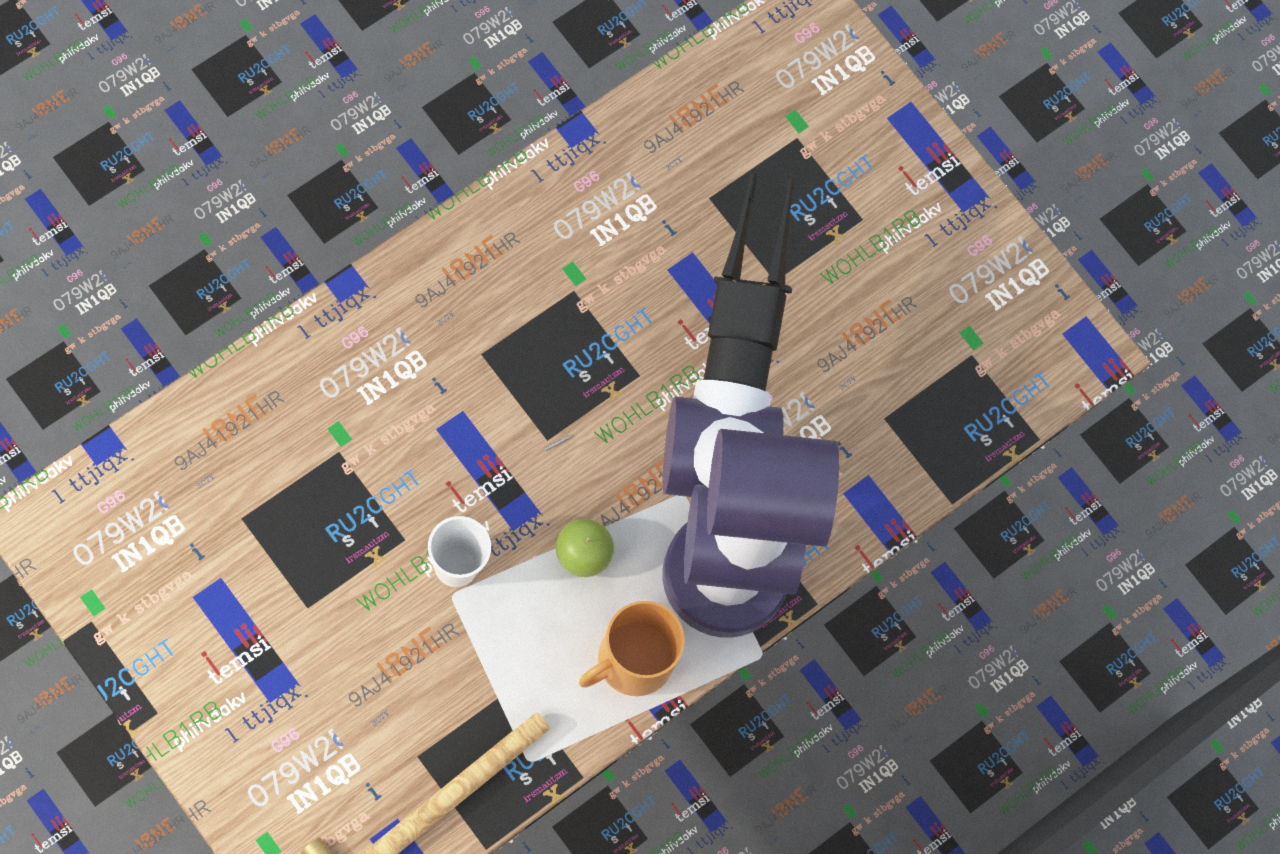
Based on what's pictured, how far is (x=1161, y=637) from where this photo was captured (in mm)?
4048

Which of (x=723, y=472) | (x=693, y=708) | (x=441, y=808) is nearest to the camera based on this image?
(x=723, y=472)

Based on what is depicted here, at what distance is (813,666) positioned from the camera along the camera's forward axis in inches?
156.84

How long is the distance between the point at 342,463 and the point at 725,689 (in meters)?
0.924

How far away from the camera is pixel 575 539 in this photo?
10.392ft

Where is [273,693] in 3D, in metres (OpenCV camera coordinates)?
(-0.405, 0.294, 3.143)

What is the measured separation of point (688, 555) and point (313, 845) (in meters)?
0.512

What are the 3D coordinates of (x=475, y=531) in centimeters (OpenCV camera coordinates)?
(-18.2, 11.6, 314.8)

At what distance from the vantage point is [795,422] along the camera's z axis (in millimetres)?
3296

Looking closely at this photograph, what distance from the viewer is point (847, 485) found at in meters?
3.280

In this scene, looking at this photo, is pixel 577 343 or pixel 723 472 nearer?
pixel 723 472

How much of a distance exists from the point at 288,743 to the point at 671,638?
17.25 inches

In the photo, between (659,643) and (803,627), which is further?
(803,627)

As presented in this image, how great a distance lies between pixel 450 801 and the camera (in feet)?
10.185

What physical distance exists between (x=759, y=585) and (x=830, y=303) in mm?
442

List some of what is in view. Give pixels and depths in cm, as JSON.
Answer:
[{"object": "mug", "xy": [638, 649], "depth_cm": 319.5}]

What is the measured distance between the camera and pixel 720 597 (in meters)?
3.163

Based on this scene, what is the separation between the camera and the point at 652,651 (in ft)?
10.485
